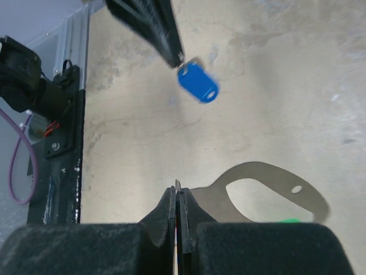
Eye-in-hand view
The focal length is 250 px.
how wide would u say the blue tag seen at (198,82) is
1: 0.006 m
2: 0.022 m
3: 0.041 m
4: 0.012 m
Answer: 2: 0.022 m
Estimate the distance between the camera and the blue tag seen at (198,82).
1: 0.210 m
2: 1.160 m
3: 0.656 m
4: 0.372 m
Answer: 1: 0.210 m
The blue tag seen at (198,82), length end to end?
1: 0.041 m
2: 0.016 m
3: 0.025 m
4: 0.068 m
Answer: 1: 0.041 m
